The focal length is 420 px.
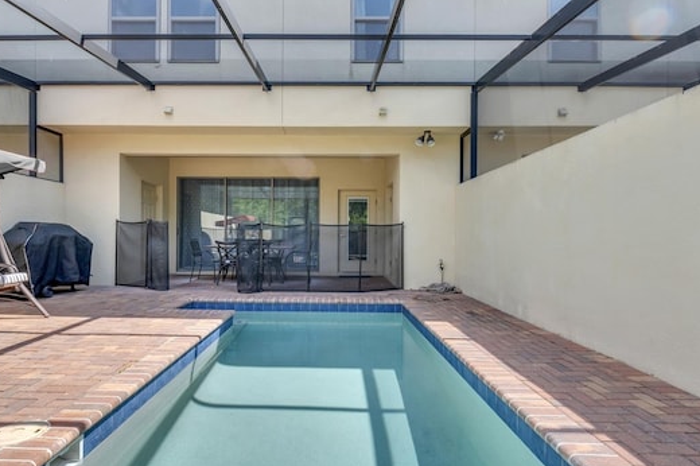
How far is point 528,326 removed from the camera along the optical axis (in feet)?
14.3

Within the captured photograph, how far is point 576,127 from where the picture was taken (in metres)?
5.28

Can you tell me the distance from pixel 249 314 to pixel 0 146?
4.50 meters

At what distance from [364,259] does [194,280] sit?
3329 mm

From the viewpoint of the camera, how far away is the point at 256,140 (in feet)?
23.3

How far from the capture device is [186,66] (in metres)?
6.28

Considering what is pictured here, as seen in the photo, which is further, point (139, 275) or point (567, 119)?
point (139, 275)

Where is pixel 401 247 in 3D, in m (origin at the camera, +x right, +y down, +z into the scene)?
(0.85, 0.23, 7.05)

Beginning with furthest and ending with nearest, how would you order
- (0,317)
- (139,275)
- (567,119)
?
1. (139,275)
2. (567,119)
3. (0,317)

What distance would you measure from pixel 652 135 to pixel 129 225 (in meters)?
6.93

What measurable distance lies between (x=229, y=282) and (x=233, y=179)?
249 cm

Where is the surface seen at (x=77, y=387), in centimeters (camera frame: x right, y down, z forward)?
(-161, 91, 237)

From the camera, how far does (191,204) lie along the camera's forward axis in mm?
9183

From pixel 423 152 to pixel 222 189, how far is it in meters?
4.60

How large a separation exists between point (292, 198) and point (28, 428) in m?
7.65

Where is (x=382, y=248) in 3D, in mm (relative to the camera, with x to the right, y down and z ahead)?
(594, 284, 7759)

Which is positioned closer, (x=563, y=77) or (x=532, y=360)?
(x=532, y=360)

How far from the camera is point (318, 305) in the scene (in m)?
5.78

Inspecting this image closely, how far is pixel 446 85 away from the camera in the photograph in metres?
6.48

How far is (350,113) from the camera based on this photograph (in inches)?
253

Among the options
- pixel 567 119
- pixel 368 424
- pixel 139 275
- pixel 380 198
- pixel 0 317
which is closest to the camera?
pixel 368 424

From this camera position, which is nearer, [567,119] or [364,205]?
[567,119]

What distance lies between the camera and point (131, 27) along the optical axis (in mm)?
6453
